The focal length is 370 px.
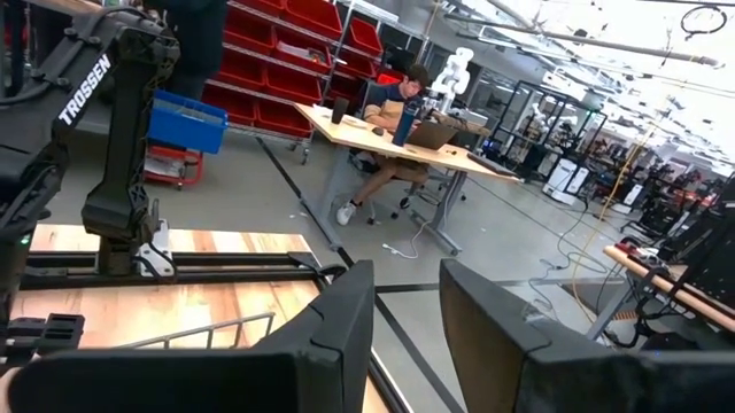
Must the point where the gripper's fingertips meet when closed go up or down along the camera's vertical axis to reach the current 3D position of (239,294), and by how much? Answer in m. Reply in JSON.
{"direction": "down", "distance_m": 0.142}

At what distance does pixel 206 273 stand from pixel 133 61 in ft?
1.25

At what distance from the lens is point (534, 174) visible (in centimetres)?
562.1

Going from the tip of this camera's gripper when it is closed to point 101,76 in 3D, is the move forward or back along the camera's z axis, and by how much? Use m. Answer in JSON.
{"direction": "forward", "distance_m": 0.302}

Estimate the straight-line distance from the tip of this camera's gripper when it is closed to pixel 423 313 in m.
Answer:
2.26

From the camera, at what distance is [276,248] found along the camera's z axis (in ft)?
2.84

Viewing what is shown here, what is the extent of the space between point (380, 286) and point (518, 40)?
467.2 centimetres

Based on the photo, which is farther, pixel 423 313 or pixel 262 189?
pixel 262 189

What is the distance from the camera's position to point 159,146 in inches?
92.30

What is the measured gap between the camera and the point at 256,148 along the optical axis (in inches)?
146.84

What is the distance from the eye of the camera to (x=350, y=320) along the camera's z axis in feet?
0.23

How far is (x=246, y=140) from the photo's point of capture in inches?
151.14

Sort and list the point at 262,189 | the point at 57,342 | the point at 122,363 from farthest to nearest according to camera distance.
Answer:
the point at 262,189
the point at 57,342
the point at 122,363

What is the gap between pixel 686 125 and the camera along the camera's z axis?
4.71 metres

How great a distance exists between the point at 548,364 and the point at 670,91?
6192mm

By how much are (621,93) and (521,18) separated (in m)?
1.69

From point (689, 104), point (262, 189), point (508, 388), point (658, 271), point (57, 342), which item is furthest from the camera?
point (689, 104)

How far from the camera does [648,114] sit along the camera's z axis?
192.01 inches

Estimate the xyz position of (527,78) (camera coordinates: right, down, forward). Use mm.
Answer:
(2315, -1904, 5399)

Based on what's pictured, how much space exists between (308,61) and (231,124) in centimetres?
91.2

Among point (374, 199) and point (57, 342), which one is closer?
point (57, 342)

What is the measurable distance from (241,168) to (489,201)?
3288mm

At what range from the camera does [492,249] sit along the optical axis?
3546mm

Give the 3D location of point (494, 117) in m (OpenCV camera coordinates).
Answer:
(1.916, -1.398, 5.672)

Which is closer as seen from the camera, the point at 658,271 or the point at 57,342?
the point at 57,342

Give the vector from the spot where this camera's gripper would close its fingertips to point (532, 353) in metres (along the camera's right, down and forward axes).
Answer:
(0.015, 0.004, -0.052)

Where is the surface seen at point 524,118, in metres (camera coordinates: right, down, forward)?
(2.307, -1.342, 5.508)
